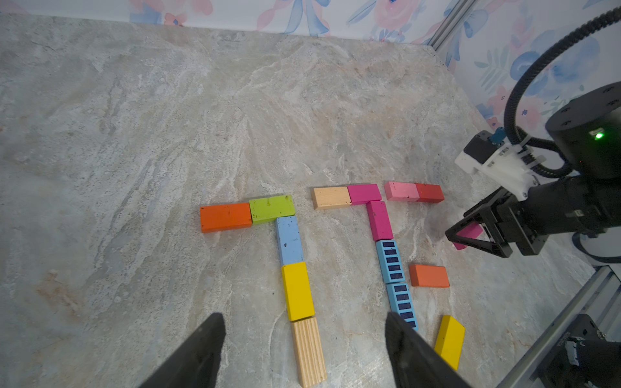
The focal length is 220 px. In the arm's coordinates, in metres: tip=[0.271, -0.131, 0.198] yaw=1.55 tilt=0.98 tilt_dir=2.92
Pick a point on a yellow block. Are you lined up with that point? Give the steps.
Yellow block: pixel (449, 344)
Going straight down, the gripper lands at: (259, 319)
Gap right in the picture ~ 0.262 m
Gap up in the picture ~ -0.030 m
Picture right, in the arm's axes = (cos(yaw), sin(yaw)) = (cos(1.55), sin(1.55)) = (0.021, 1.000)
Picture up, in the arm's axes = (-sin(yaw), cos(yaw)) = (-1.000, 0.021)
Move = gap right * picture right + gap up * picture up = 0.262 * (0.021, 1.000) + (-0.030) * (-1.000, 0.021) = (0.036, 0.261) m
Target = tip + move = (0.271, -0.131) + (0.036, 0.261) = (0.307, 0.130) m
Length of the move = sqrt(0.036**2 + 0.261**2) = 0.263 m
Lined up (within 0.02 m)? 0.263 >= 0.02, so no
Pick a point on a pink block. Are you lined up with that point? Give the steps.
Pink block: pixel (376, 206)
Going straight down, the gripper lands at: (259, 319)
Gap right in the picture ~ 0.172 m
Gap up in the picture ~ 0.153 m
Picture right, in the arm's axes = (cos(yaw), sin(yaw)) = (cos(1.55), sin(1.55)) = (0.021, 1.000)
Picture up, in the arm's axes = (-sin(yaw), cos(yaw)) = (-1.000, 0.021)
Move = gap right * picture right + gap up * picture up = 0.172 * (0.021, 1.000) + 0.153 * (-1.000, 0.021) = (-0.149, 0.175) m
Target = tip + move = (0.271, -0.131) + (-0.149, 0.175) = (0.122, 0.044) m
Length of the move = sqrt((-0.149)**2 + 0.175**2) = 0.230 m
Lined up (within 0.02 m)? 0.230 >= 0.02, so no
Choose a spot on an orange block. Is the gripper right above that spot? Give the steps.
Orange block: pixel (221, 217)
Going straight down, the gripper lands at: (259, 319)
Gap right in the picture ~ -0.060 m
Gap up in the picture ~ 0.107 m
Picture right, in the arm's axes = (cos(yaw), sin(yaw)) = (cos(1.55), sin(1.55)) = (0.021, 1.000)
Picture up, in the arm's axes = (-sin(yaw), cos(yaw)) = (-1.000, 0.021)
Move = gap right * picture right + gap up * picture up = -0.060 * (0.021, 1.000) + 0.107 * (-1.000, 0.021) = (-0.108, -0.058) m
Target = tip + move = (0.271, -0.131) + (-0.108, -0.058) = (0.163, -0.189) m
Length of the move = sqrt((-0.108)**2 + (-0.058)**2) = 0.123 m
Lined up (within 0.02 m)? 0.123 >= 0.02, so no
